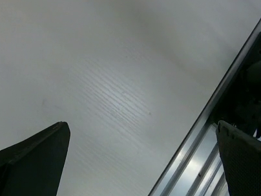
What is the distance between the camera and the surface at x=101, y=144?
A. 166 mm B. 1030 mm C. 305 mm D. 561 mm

C.

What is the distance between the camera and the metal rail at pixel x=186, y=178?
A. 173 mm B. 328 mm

B.

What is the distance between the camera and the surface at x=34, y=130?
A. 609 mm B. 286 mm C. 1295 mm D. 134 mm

B.

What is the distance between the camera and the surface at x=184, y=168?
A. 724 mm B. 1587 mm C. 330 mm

C.

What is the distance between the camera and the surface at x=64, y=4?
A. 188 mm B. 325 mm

B.

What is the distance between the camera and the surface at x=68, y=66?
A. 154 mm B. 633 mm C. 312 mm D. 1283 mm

C.

